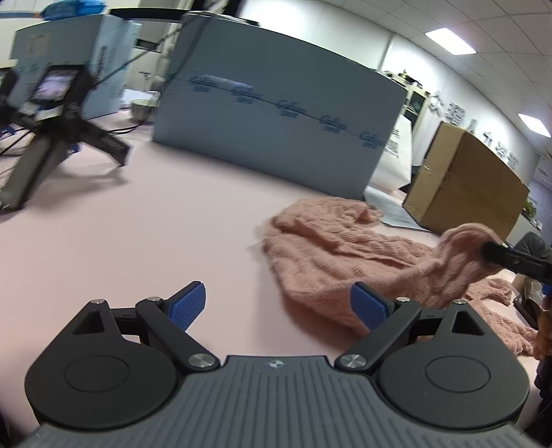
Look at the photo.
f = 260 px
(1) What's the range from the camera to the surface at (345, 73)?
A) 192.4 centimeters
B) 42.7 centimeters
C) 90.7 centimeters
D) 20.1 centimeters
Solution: B) 42.7 centimeters
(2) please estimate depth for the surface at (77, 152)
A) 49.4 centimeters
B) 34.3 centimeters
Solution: B) 34.3 centimeters
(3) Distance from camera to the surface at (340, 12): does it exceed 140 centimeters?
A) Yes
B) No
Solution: A) Yes
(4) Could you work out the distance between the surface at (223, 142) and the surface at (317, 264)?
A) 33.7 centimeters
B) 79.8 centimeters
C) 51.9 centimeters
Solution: A) 33.7 centimeters
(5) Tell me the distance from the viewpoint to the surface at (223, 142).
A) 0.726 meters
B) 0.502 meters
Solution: B) 0.502 meters
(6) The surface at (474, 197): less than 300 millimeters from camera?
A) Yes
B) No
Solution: B) No
